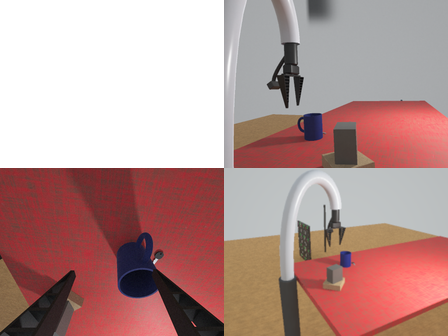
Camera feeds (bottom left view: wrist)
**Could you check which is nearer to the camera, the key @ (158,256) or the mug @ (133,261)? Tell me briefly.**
Depth-wise, of the key @ (158,256) and the mug @ (133,261), the nearer is the mug.

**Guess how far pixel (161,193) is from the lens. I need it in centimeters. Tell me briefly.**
The range from the camera to pixel (161,193) is 15.9cm.

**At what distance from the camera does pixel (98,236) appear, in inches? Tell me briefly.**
The z-distance from the camera to pixel (98,236) is 7.9in.

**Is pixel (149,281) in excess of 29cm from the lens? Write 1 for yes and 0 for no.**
0

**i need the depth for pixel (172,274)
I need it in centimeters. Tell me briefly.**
Pixel (172,274) has a depth from the camera of 25.0cm.

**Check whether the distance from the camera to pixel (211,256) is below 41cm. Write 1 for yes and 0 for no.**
1

